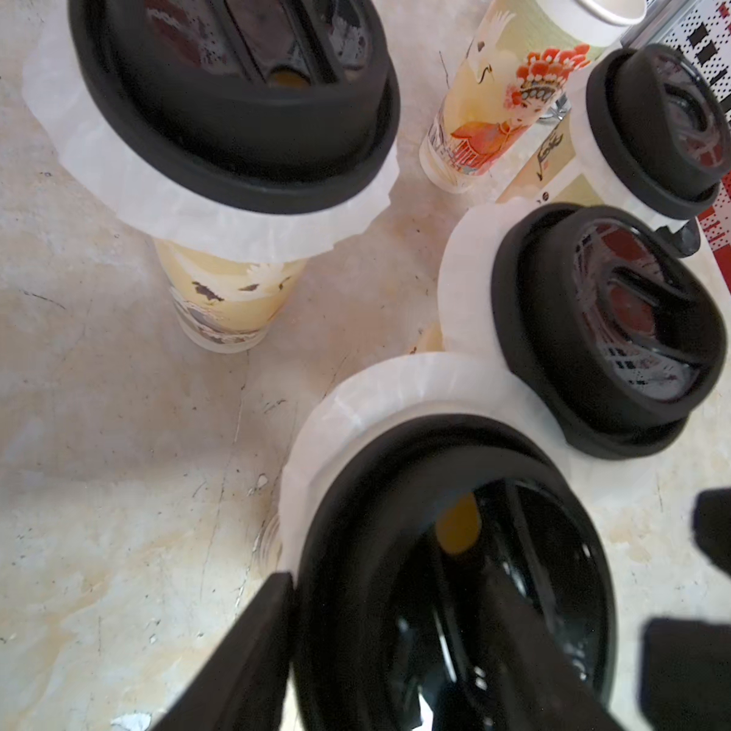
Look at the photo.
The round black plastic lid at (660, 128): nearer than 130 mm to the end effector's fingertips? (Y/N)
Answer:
N.
